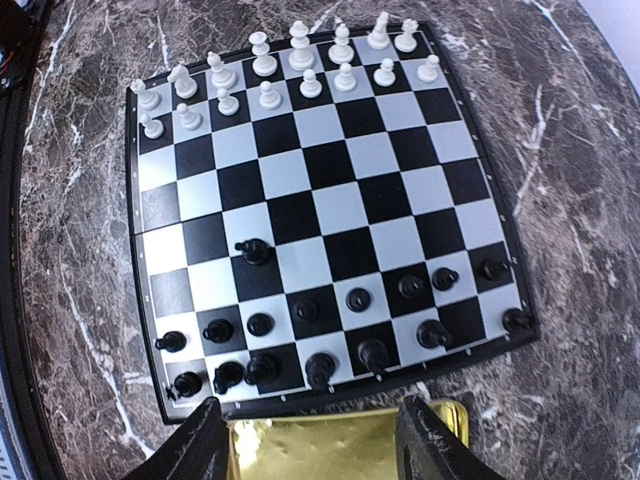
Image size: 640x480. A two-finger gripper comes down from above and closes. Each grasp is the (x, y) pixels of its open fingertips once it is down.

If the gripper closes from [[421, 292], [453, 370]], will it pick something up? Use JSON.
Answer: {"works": false, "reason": "finger_hits_object"}

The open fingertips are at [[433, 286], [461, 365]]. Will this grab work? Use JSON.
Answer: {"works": false, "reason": "misses"}

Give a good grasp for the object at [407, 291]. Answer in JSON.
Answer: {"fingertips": [[388, 285], [429, 293]]}

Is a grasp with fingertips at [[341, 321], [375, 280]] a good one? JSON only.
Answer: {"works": true}

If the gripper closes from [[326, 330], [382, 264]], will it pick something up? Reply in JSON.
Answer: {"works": true}

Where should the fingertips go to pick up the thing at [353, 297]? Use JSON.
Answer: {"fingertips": [[336, 280], [378, 320]]}

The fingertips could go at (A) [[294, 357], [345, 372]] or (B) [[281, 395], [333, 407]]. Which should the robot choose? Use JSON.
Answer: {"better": "A", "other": "misses"}

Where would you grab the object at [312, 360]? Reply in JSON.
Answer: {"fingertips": [[288, 369], [351, 370]]}

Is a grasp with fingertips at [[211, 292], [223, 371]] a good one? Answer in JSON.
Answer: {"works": false, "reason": "blocked"}

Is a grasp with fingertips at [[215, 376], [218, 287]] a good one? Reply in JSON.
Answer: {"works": false, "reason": "blocked"}

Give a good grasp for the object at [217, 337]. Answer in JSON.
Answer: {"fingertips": [[196, 336], [240, 326]]}

